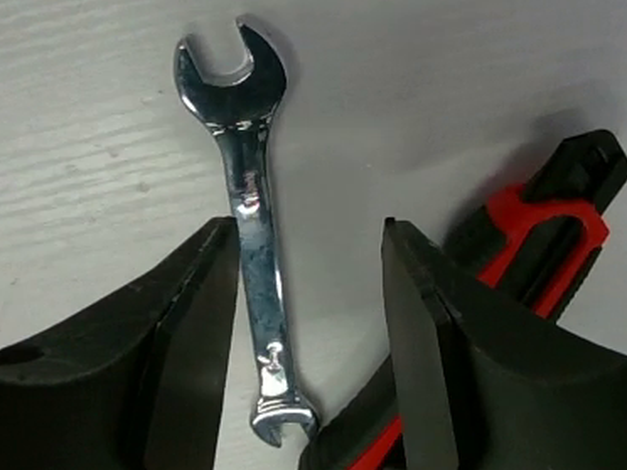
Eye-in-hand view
What's the fingertip-to-target distance if the target is the silver wrench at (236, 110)?
=> 3.2 cm
In this picture, the red-black utility knife is left of the gripper or right?
=> right
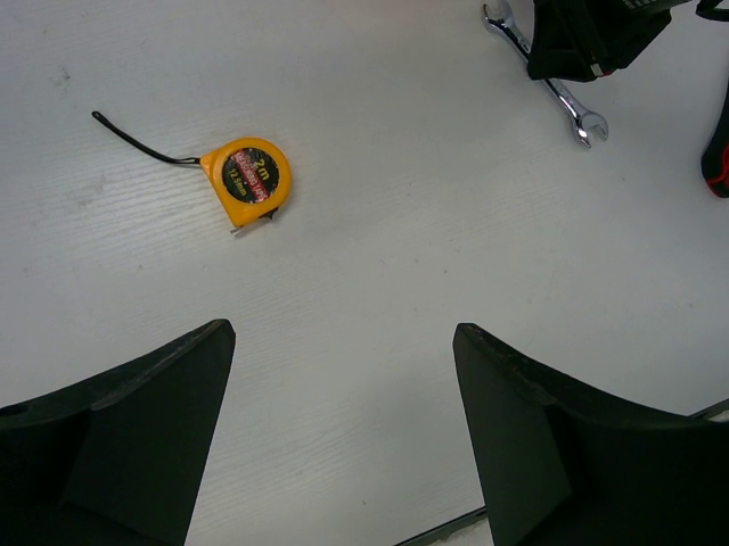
What's the fingertip-to-target distance if the target is the tape measure?
=> 20.4 cm
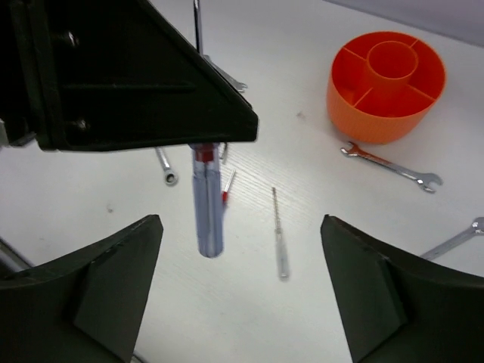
What's the fingertip-to-target distance if the target is the small wrench at (422, 179)?
=> 39.4 cm
